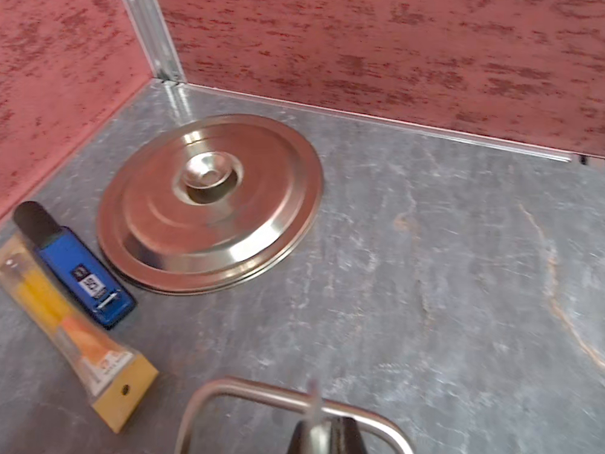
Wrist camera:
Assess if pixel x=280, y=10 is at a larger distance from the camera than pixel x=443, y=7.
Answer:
yep
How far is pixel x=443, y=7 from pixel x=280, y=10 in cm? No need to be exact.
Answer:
about 22 centimeters
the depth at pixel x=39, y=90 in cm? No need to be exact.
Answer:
about 54 centimeters
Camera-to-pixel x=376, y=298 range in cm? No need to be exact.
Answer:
about 39 centimeters
